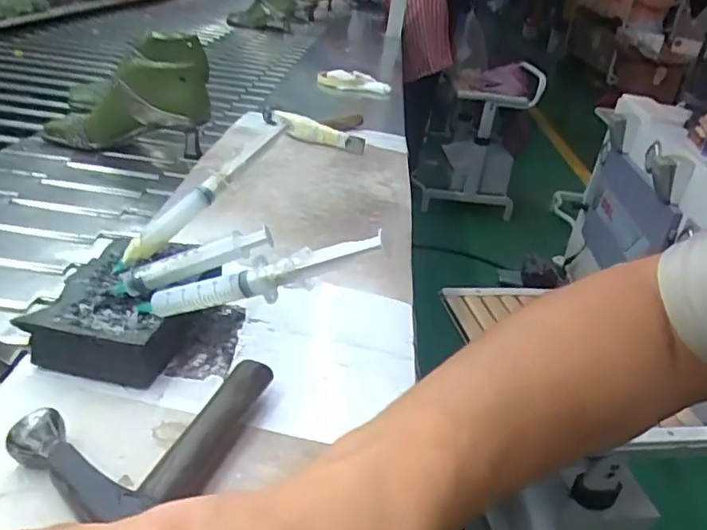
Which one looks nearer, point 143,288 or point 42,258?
point 143,288

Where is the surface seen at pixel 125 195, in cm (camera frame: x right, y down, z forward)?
(-28.2, -8.6, 73.6)

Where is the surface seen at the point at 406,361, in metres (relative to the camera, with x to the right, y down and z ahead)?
(0.038, 0.069, 0.426)

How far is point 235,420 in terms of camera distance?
0.331 m

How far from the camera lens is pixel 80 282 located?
0.394 metres

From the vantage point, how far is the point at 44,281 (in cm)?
54.5

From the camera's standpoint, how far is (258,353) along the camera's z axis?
0.409 m

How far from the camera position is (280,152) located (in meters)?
0.752

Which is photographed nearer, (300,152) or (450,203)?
(300,152)

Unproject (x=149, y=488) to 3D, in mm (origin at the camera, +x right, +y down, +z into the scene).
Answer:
(-97, 106, 284)

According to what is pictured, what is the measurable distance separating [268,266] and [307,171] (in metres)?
0.386

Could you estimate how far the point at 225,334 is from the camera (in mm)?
420

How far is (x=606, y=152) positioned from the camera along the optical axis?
179.7 cm

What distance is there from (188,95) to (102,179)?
16.8 centimetres

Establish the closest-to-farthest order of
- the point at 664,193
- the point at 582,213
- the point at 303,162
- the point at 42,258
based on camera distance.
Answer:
1. the point at 42,258
2. the point at 303,162
3. the point at 664,193
4. the point at 582,213

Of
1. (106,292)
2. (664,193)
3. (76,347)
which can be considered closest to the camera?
(76,347)

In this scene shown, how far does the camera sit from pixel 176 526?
176 mm

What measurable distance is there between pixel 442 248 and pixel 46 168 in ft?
5.619

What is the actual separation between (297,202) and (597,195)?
145.4 cm

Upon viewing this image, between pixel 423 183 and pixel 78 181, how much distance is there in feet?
6.288

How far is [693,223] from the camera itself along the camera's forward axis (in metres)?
1.348

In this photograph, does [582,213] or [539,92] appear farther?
[539,92]

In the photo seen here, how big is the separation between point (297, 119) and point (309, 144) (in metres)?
0.039
